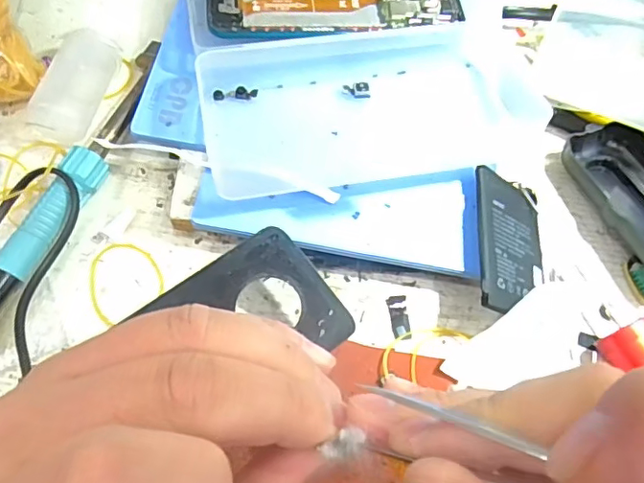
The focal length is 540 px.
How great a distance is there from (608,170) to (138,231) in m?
0.299

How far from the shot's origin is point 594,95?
0.350m

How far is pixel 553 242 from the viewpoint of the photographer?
1.091ft

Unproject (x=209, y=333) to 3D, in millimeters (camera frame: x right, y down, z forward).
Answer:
(-30, 25, 145)

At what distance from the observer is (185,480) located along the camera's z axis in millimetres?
108

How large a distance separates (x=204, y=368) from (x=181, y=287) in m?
0.148

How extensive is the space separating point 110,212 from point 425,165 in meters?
0.191

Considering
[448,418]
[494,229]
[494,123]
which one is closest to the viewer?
[448,418]

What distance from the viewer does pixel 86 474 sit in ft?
0.323

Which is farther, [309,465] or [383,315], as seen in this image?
[383,315]

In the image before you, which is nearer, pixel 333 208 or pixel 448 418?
pixel 448 418

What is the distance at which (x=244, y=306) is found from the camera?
30.9cm

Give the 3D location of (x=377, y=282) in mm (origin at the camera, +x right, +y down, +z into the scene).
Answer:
(33, 24, 317)

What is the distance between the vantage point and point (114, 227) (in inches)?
12.47

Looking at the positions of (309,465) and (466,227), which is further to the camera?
(466,227)

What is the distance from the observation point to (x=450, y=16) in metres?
0.344

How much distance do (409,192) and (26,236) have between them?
215 millimetres

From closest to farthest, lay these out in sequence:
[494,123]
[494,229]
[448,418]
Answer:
[448,418] < [494,229] < [494,123]

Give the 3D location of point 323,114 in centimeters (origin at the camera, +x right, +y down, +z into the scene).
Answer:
(0.1, -7.7, 32.4)

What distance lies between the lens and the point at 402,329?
305mm

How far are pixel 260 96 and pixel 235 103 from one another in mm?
16

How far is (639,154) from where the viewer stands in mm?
342

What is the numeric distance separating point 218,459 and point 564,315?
0.835 ft
